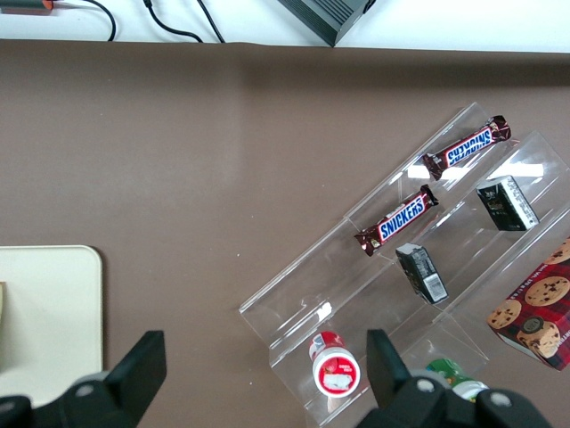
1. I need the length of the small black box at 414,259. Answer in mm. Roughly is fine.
81
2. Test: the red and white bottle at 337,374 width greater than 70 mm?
No
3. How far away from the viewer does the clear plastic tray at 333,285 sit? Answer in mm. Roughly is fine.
592
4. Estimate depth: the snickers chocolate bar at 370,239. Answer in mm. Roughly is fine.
520
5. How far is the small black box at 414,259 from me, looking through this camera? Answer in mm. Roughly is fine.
438
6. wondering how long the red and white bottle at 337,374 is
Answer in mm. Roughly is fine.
80
